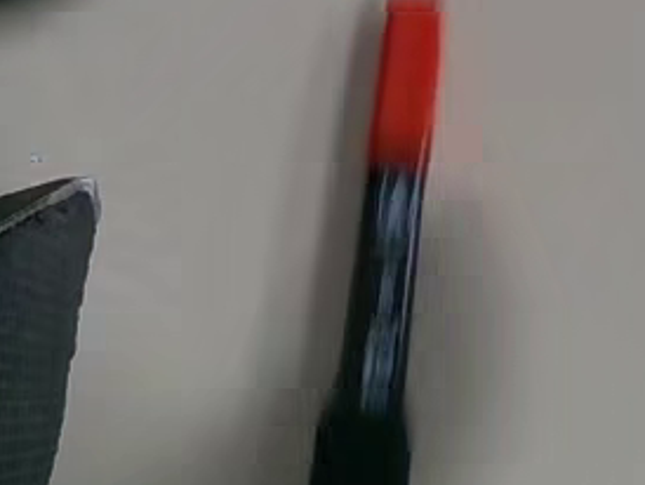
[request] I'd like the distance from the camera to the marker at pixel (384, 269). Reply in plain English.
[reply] 0.137 meters or so.
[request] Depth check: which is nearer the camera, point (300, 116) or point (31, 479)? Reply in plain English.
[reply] Going with point (31, 479).
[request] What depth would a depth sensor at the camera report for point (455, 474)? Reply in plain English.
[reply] 0.133 meters from the camera.
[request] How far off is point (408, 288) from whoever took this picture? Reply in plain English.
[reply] 0.137 meters or so.
